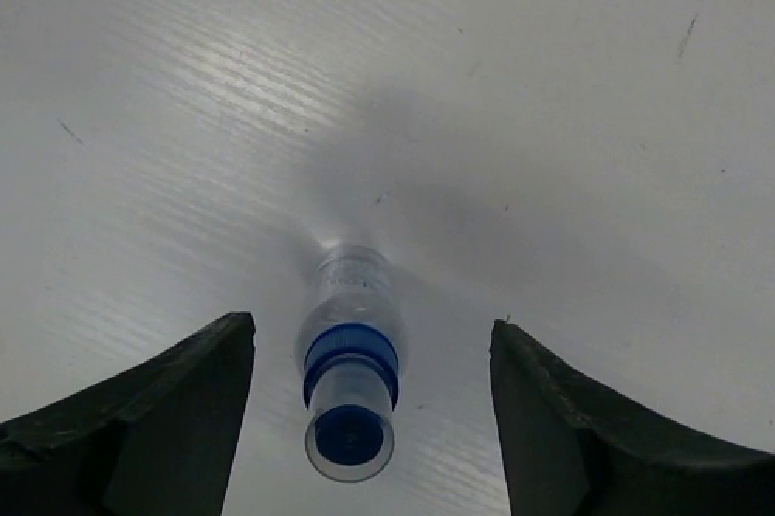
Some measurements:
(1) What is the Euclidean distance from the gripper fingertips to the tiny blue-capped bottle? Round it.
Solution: approx 1cm
